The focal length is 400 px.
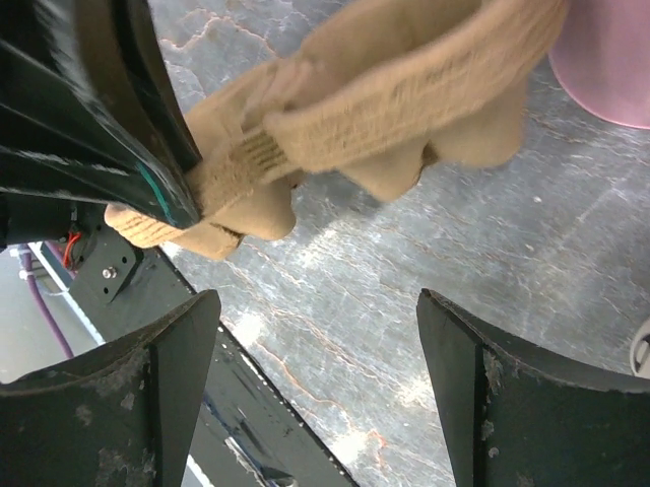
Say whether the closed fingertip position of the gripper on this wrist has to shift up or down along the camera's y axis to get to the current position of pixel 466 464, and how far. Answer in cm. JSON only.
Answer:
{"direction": "down", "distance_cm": 3.6}

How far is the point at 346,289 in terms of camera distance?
0.872ft

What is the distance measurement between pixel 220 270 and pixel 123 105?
217 millimetres

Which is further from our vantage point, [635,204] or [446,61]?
[635,204]

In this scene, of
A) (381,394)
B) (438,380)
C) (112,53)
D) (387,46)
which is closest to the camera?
(112,53)

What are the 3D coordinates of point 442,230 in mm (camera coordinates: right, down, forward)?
(70, -8, 235)

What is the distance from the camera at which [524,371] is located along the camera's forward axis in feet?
0.243

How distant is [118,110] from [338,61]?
0.372 ft

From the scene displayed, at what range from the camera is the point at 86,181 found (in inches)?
5.44

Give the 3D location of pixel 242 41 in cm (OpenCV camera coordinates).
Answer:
(-5.6, -14.2, 27.4)

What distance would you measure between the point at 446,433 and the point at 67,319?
0.404 meters

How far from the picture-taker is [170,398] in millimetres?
101

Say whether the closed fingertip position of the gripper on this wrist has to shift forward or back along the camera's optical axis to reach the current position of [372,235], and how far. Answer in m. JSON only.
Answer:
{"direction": "forward", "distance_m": 0.105}

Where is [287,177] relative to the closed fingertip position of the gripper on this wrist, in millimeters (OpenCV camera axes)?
(-14, -52, 35)

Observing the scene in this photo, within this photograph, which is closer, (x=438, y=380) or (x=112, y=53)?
(x=112, y=53)

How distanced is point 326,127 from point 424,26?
84 mm

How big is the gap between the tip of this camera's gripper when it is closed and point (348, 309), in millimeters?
122

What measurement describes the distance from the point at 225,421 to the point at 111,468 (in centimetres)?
27.4

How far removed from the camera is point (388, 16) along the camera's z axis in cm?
17.2

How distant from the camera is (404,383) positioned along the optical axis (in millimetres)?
257

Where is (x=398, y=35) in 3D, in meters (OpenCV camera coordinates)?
(0.033, -0.092, 0.174)

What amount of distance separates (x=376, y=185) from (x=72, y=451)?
12.6 cm

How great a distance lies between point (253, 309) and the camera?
0.987 feet

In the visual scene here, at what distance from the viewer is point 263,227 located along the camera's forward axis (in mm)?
189

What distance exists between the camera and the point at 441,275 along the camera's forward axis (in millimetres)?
239

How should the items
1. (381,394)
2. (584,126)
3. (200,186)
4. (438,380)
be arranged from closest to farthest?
1. (438,380)
2. (200,186)
3. (584,126)
4. (381,394)

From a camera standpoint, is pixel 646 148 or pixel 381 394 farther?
pixel 381 394
